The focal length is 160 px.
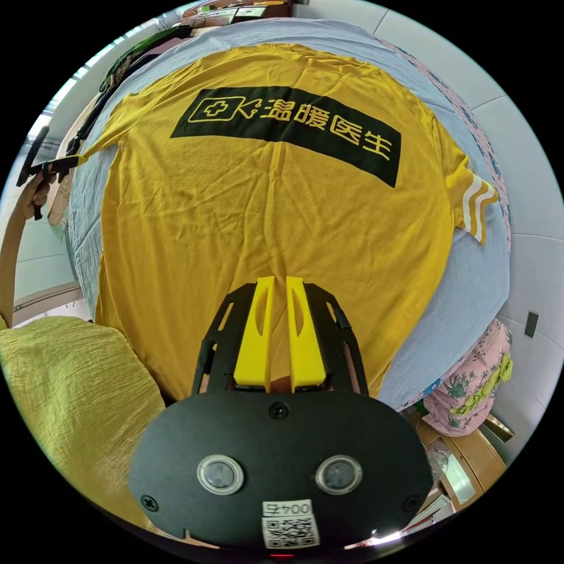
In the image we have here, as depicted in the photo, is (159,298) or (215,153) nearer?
(215,153)

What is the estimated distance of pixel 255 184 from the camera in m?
0.166

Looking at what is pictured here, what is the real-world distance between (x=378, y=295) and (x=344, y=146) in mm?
196

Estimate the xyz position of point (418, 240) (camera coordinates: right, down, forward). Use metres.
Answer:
(0.186, -0.065, 0.176)

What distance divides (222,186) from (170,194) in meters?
0.076

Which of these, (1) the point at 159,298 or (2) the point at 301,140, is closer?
(2) the point at 301,140

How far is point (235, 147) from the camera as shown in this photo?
154 mm

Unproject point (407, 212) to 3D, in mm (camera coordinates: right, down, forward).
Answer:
(168, -102, 171)

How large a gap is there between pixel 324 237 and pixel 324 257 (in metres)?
0.024

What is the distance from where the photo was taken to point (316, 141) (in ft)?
0.497

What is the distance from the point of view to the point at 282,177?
16.4 cm

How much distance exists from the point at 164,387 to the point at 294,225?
0.363m

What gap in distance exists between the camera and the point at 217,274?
0.187m

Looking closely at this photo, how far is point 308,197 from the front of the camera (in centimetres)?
16.9

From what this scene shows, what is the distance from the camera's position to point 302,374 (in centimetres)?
6.2

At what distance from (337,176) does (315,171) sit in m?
0.027

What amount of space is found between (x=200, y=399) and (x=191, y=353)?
20.3 centimetres

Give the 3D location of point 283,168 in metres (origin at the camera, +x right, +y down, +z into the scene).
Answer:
(0.000, -0.138, 0.161)

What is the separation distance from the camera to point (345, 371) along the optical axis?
0.061 m

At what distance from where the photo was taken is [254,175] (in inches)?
6.44

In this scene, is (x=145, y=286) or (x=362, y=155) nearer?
(x=362, y=155)
